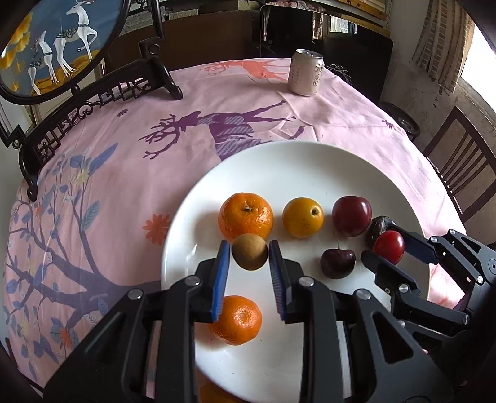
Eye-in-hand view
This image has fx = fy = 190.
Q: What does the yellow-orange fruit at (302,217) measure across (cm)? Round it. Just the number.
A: 4
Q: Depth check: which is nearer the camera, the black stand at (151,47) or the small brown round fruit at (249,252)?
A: small brown round fruit
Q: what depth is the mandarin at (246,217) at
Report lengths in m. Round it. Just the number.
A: 0.14
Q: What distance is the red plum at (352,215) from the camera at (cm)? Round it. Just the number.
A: 15
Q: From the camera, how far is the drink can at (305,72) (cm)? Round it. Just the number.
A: 29
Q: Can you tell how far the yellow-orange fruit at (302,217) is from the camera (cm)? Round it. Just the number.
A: 15
